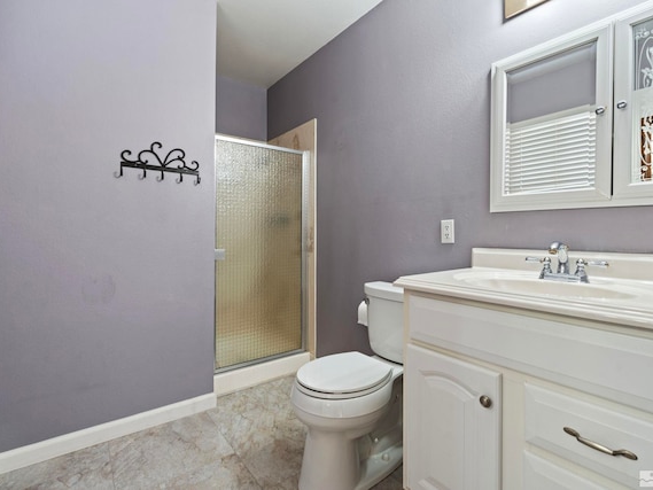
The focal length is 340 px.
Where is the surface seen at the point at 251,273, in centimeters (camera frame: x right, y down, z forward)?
(-49, 19, 228)

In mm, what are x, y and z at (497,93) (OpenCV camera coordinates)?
(701, -619, 1345)

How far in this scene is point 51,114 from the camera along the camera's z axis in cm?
152

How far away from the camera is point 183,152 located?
6.01 feet

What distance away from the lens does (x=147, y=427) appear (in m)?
1.73

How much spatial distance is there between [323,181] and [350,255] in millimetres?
597

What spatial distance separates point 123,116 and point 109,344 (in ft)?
3.60

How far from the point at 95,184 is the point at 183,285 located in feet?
2.05

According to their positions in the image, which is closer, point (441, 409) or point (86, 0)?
point (441, 409)

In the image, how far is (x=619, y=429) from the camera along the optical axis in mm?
646

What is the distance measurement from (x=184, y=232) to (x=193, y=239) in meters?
0.06

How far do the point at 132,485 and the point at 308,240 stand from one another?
164cm

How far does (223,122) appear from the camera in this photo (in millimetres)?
2862

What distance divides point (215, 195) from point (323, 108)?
100 centimetres

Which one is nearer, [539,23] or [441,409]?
[441,409]

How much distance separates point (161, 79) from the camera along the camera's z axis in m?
1.77

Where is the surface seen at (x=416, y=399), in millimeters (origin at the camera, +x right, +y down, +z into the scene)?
(287, 494, 1063)

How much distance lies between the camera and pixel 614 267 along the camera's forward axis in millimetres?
1050

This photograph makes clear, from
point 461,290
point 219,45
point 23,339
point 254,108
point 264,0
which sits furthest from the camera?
point 254,108

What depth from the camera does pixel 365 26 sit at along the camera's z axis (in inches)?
78.7

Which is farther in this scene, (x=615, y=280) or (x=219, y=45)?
(x=219, y=45)

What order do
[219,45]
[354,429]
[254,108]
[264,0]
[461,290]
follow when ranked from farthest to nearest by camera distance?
[254,108], [219,45], [264,0], [354,429], [461,290]

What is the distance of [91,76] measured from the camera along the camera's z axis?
1594mm
